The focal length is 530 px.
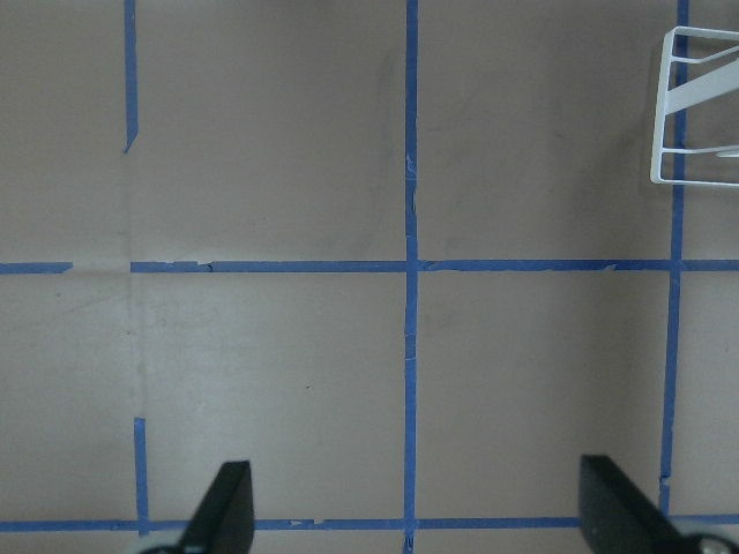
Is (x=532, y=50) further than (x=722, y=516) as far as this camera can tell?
No

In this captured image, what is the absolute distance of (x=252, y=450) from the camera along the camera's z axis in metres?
0.49

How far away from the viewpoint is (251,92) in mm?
467

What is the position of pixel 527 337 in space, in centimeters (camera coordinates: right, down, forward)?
(13.8, 5.8, 48.7)

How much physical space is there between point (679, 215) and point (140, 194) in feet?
1.58

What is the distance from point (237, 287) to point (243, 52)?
20.6 cm

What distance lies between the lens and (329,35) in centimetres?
46.5

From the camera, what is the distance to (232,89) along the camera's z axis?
0.47m

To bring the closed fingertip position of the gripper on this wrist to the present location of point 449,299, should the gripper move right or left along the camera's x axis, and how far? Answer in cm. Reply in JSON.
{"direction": "right", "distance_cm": 5.6}

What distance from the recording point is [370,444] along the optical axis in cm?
49.2

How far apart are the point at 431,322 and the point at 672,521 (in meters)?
0.30

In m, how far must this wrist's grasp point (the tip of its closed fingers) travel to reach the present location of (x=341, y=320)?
0.33

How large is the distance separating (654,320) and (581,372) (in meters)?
0.08

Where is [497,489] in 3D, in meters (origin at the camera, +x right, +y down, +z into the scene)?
(0.113, 0.202, 0.497)

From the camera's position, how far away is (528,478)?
0.50 meters

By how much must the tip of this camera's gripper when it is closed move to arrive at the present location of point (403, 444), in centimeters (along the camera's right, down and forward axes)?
(1.4, 9.8, 33.3)

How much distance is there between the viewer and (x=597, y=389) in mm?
492

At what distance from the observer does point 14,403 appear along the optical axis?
484 mm

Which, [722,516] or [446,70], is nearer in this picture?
[446,70]

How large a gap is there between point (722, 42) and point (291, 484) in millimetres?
556

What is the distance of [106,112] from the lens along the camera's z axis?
18.36 inches

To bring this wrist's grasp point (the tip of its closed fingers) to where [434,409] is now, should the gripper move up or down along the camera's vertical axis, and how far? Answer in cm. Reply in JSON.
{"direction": "down", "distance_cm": 6.5}

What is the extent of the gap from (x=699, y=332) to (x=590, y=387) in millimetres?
111

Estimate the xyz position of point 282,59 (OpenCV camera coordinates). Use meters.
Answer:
(-0.082, -0.187, 0.466)
